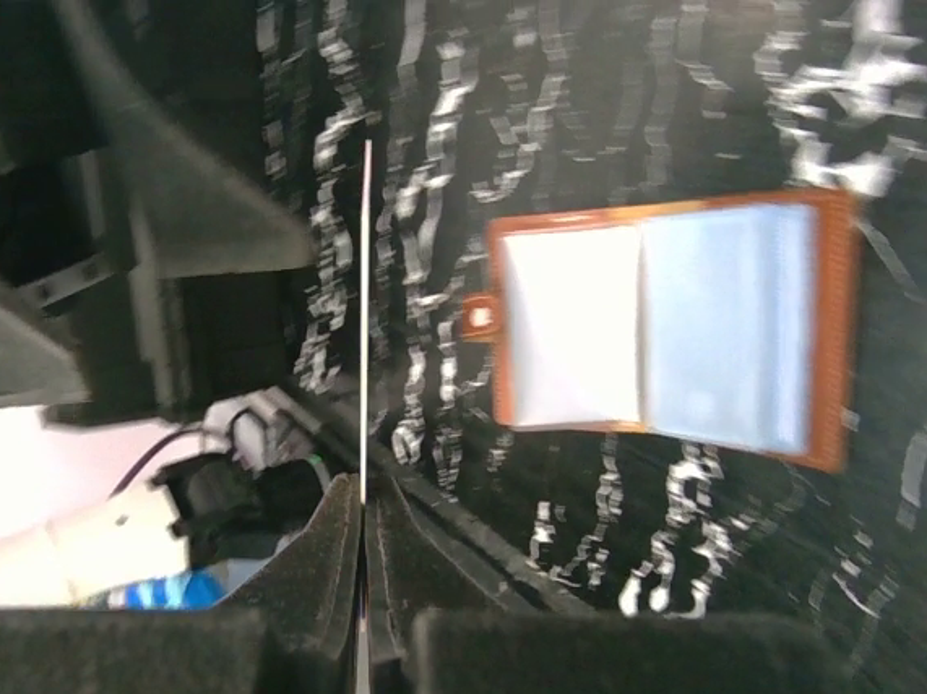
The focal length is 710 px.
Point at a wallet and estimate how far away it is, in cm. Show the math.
Pixel: (661, 315)
Opposite edges: (465, 309), (850, 331)
Size in the image = √((850 - 465)² + (331 - 309)²) = 386 px
True size ≈ 15.4 cm
Depth = focal length × true size / size in the image = 710 × 15.4 / 386 = 28.3 cm
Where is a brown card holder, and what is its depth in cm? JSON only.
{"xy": [833, 201], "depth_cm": 24.6}
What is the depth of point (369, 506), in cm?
12.2
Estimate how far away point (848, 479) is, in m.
0.263
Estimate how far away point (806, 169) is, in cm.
25.5
